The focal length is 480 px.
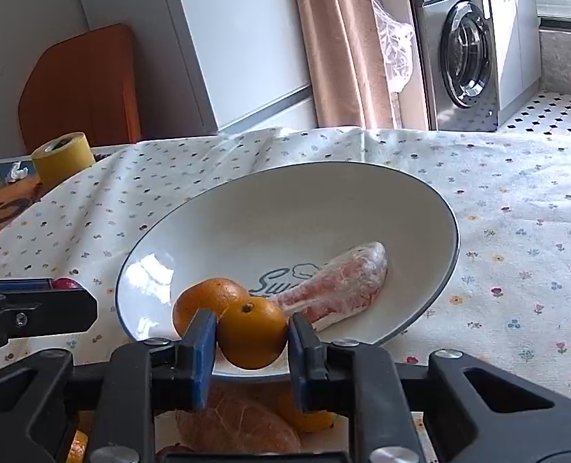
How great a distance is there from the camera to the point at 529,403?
7.2cm

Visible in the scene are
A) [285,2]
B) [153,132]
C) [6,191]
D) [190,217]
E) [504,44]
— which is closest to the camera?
[190,217]

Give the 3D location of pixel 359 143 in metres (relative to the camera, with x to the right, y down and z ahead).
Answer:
(0.075, -0.088, 0.467)

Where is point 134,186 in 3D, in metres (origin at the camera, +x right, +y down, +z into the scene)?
(-0.165, -0.049, 0.501)

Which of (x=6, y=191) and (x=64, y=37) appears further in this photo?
(x=64, y=37)

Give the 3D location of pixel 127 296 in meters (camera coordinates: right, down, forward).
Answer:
(-0.093, 0.040, 0.270)

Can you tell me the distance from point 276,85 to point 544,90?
2001mm

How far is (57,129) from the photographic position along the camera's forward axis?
1177 millimetres

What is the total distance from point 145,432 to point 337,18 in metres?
1.24

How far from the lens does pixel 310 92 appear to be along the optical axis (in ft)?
4.10

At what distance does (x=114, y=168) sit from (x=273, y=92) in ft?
2.32

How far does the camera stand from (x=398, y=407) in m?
0.07

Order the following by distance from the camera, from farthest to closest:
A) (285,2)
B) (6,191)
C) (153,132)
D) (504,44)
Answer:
(504,44) > (153,132) > (285,2) > (6,191)

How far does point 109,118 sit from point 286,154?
0.78m

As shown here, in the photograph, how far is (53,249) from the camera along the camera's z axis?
0.41 metres

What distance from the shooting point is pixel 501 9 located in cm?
185.5

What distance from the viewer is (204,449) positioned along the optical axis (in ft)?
0.66

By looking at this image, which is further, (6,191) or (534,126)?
(534,126)

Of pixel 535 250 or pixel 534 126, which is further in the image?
pixel 534 126

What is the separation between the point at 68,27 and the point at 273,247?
1.28 m

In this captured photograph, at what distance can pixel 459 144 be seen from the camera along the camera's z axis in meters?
0.43

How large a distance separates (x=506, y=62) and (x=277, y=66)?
1.43 metres

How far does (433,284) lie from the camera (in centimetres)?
22.7
